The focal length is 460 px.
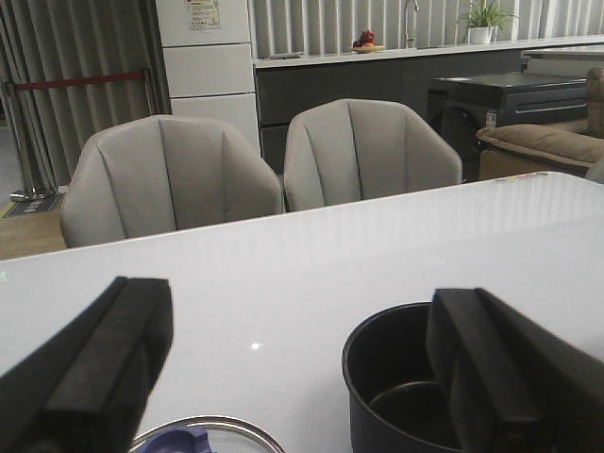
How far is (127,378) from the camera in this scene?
8.2 cm

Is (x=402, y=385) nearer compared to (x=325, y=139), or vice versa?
(x=402, y=385)

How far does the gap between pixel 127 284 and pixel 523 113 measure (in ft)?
7.02

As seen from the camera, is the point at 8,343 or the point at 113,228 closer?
the point at 8,343

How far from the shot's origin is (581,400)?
68 millimetres

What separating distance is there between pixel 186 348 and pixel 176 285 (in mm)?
158

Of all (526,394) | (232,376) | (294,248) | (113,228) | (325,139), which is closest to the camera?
(526,394)

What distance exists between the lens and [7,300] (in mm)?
656

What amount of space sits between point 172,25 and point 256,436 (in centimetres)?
295.6

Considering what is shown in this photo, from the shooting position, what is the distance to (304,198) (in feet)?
3.73

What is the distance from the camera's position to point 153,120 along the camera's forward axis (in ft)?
3.71

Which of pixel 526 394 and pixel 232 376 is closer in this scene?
pixel 526 394

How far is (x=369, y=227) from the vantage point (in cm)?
83.4

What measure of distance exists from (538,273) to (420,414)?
0.34 m

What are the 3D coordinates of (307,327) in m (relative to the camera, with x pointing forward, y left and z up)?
(0.558, -0.005, -0.146)

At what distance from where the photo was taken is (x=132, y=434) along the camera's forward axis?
0.09 m

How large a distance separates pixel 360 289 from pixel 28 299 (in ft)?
1.53

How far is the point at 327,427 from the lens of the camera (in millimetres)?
408

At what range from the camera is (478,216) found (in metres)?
0.85

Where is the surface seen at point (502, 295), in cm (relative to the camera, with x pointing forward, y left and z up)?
(59.9, -25.7, -11.6)

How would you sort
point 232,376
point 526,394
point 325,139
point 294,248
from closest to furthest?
point 526,394 → point 232,376 → point 294,248 → point 325,139

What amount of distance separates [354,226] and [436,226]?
14.4 centimetres

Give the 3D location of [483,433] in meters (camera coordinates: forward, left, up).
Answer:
(0.078, -0.030, -0.038)
